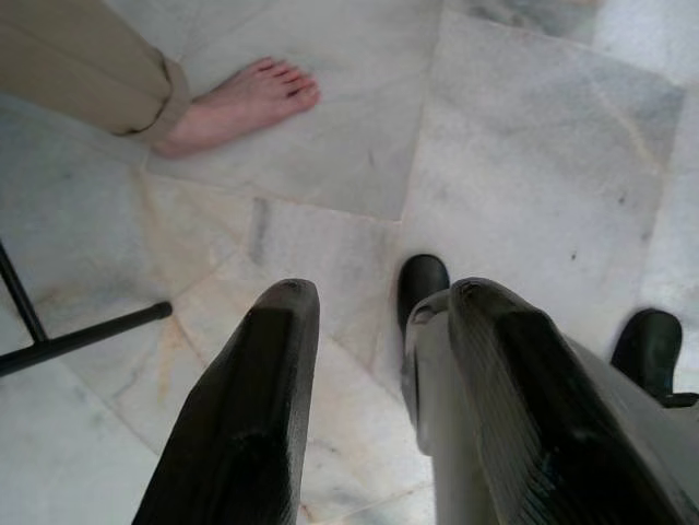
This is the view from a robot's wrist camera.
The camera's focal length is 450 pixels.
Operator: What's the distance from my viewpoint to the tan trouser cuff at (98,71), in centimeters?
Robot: about 40.5 cm
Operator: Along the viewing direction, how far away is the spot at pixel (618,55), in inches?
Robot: about 23.3 in
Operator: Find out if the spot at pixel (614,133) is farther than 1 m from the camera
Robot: no
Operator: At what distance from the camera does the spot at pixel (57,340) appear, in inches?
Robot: about 19.7 in
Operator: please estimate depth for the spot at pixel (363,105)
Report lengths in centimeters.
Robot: about 62.2 cm
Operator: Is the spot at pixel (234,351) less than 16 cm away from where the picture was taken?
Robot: yes
